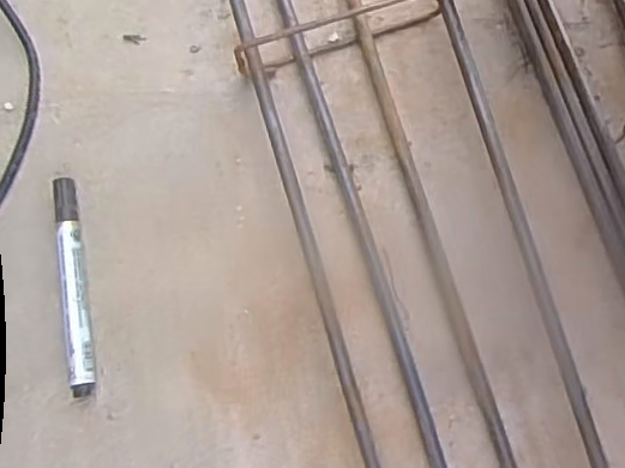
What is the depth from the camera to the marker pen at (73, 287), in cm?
45.6
